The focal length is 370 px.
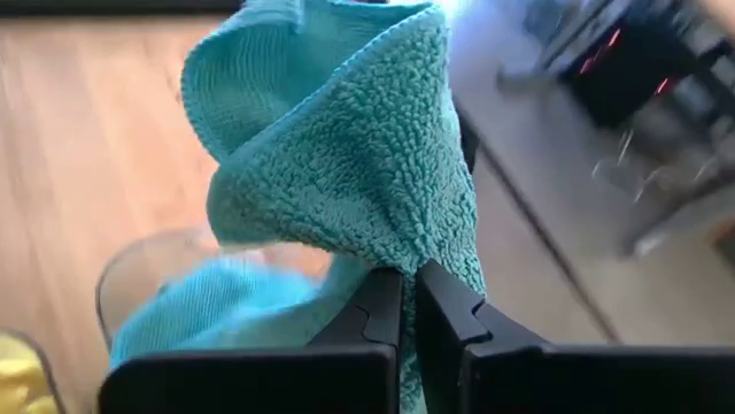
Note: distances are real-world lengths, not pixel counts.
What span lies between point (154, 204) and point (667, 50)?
9.039 feet

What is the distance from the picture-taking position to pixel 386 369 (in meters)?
0.036

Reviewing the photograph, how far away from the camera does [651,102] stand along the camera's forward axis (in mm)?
2365

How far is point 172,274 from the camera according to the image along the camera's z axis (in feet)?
1.017

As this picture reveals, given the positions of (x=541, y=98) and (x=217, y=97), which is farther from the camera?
(x=541, y=98)

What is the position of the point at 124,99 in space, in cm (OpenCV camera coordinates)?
(-24.7, -10.9, 36.8)

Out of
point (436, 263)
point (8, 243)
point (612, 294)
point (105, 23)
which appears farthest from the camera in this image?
point (612, 294)

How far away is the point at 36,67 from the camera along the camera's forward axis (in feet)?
1.147

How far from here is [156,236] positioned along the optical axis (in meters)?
0.319

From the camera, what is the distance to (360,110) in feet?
0.307

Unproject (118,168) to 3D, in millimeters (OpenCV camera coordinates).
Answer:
(-229, -37, 334)

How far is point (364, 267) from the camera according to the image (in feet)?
0.314

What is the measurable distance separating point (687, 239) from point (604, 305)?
1.027 meters

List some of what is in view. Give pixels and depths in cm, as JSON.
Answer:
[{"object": "teal towel", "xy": [345, 161], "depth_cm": 9.8}]

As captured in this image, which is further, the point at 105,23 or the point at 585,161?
the point at 585,161

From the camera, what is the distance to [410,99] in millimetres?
95

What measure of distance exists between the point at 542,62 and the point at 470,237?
288.9 cm

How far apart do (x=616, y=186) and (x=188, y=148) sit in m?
2.539
